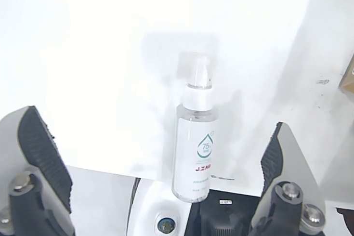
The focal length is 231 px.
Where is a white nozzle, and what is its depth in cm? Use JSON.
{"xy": [199, 97], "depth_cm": 19.5}
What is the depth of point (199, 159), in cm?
20.8
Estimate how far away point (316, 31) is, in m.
0.208
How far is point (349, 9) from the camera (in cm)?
20.1
